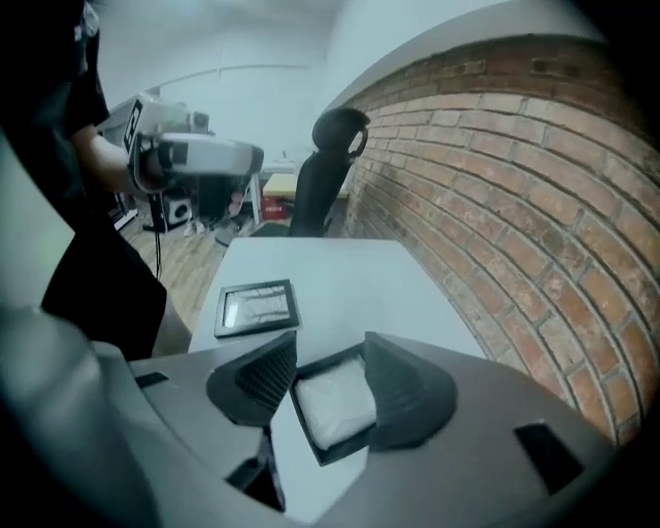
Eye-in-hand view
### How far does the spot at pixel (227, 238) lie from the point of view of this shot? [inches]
26.4 inches.

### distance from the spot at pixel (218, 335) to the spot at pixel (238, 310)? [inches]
2.4 inches.

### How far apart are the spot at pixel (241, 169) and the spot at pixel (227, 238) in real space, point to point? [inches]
28.2 inches.

